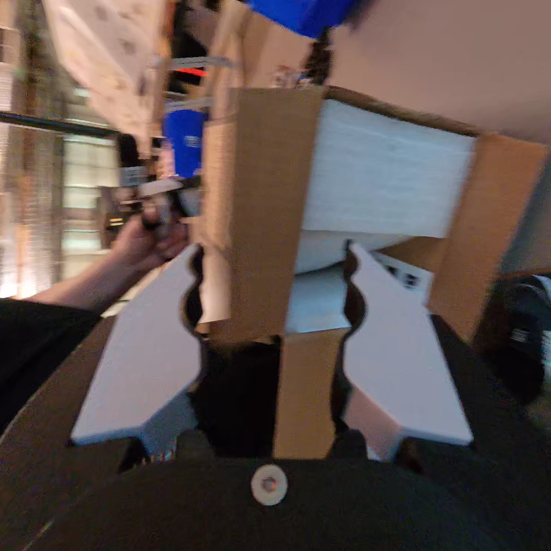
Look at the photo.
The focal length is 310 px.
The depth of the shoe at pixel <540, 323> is 76.0 centimeters.
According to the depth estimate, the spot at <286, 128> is 13.3 centimeters from the camera.
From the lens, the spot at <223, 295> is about 16.3 centimeters away.
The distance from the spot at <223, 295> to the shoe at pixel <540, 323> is 91.5 centimeters.
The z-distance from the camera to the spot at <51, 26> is 70.8 centimeters.
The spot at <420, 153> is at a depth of 16.7 centimeters.
